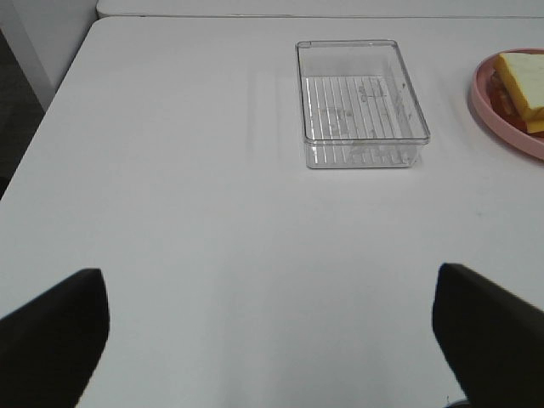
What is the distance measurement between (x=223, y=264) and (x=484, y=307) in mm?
318

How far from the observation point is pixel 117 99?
1.817ft

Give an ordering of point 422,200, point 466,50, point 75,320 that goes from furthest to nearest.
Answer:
point 466,50
point 422,200
point 75,320

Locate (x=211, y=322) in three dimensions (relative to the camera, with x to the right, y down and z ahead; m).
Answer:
(-0.051, 0.118, 0.362)

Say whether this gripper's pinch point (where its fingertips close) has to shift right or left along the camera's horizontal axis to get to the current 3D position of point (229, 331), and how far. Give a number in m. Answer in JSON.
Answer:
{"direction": "left", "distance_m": 0.034}

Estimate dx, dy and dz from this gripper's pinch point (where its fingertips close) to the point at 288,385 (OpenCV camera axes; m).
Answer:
(0.014, 0.124, 0.209)

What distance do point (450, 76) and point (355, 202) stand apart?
274 mm

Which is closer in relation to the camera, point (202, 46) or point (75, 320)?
point (75, 320)

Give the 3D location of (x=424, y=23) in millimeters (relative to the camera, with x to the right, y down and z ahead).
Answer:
(247, -260, 678)

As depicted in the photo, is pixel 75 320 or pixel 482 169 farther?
pixel 482 169

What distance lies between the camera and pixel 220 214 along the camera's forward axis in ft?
1.428

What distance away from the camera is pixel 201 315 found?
1.200 ft

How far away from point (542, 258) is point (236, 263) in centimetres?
29.2

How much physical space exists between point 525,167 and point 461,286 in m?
0.447

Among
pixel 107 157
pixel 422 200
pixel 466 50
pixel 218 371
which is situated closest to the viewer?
pixel 218 371

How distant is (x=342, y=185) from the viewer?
0.462 meters

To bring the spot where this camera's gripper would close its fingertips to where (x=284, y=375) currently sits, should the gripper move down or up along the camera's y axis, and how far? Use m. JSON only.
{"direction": "down", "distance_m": 0.119}

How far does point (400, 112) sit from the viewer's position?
51.9cm

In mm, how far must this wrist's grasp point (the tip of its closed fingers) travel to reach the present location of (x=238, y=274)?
277

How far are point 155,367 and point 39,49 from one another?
428mm

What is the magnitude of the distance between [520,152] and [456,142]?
7.1 centimetres

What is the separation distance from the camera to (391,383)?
331mm

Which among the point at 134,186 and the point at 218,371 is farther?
the point at 134,186

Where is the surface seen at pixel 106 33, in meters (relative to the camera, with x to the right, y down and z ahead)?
(-0.253, -0.235, 0.654)

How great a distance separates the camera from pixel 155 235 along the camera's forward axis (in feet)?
1.374

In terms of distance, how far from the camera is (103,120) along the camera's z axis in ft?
1.733

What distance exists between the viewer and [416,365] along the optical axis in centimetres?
34.0
